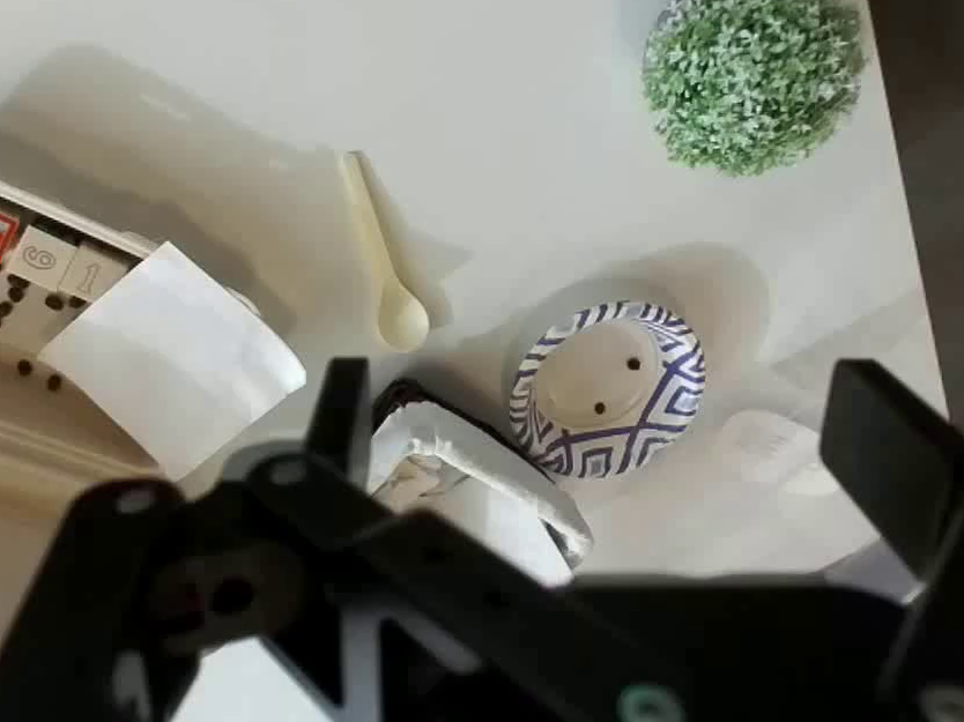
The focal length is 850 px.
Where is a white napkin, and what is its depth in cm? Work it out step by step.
Pixel: (167, 350)
Endpoints: (102, 296), (247, 426)
Size in pixels = sqrt((247 - 102)^2 + (426 - 296)^2) = 195 px
Real size ≈ 12.4 cm
Depth = focal length * real size / size in pixels = 850 * 12.4 / 195 = 54.1 cm
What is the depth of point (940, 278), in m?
1.58
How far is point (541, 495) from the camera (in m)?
0.58
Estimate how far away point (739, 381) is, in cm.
68.0
